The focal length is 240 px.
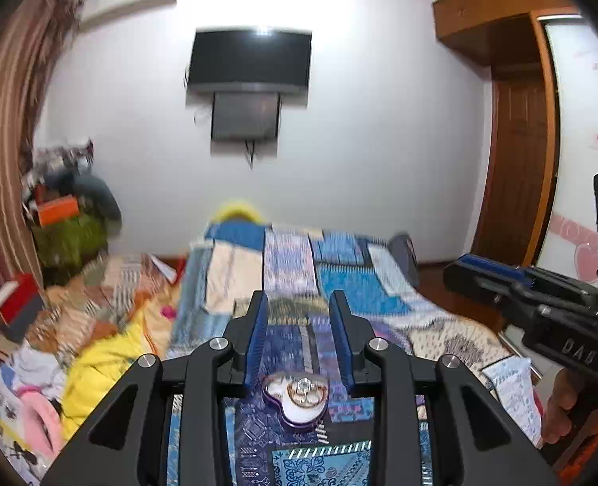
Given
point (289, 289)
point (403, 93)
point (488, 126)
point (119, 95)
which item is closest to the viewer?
point (289, 289)

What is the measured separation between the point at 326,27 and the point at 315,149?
2.956 feet

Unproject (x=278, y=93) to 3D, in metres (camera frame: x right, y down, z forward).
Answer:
(-0.119, -0.877, 1.236)

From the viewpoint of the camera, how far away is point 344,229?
5.645 feet

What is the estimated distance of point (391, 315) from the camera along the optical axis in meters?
0.61

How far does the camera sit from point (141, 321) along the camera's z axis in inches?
20.79

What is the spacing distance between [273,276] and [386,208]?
1.26 metres

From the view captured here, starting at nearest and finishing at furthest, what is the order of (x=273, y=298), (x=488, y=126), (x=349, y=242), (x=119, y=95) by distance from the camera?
1. (x=273, y=298)
2. (x=349, y=242)
3. (x=119, y=95)
4. (x=488, y=126)

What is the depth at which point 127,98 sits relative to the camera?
3.573 feet

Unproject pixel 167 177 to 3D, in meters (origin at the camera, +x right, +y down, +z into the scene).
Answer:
(-0.848, -0.418, 1.361)

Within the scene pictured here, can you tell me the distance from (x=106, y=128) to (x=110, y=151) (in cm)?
17.3

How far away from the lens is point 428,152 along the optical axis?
5.244 ft

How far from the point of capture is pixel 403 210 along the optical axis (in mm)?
1749

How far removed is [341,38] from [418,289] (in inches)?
75.21

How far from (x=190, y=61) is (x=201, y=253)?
121.5cm

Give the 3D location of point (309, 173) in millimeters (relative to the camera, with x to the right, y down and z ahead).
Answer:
(68, -447, 1527)

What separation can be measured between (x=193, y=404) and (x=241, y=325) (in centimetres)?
4.4

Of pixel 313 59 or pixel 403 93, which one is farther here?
pixel 403 93

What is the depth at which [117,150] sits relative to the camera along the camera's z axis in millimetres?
1206

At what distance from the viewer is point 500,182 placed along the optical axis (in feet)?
5.01

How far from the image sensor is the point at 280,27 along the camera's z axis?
42.72 inches

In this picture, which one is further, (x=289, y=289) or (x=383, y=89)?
(x=383, y=89)
